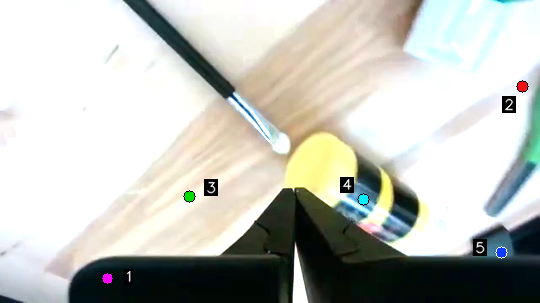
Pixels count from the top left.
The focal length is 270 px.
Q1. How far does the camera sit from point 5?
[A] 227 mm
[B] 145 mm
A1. A

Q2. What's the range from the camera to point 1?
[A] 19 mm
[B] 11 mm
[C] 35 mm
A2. C

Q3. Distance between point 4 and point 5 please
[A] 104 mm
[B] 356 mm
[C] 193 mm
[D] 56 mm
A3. C

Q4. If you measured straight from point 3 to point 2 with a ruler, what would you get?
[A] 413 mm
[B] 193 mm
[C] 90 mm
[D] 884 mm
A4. B

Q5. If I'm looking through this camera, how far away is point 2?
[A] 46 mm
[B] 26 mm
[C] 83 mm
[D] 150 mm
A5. D

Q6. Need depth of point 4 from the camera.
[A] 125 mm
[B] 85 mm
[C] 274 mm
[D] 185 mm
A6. A

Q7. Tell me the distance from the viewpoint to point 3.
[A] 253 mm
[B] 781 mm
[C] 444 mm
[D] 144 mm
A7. D

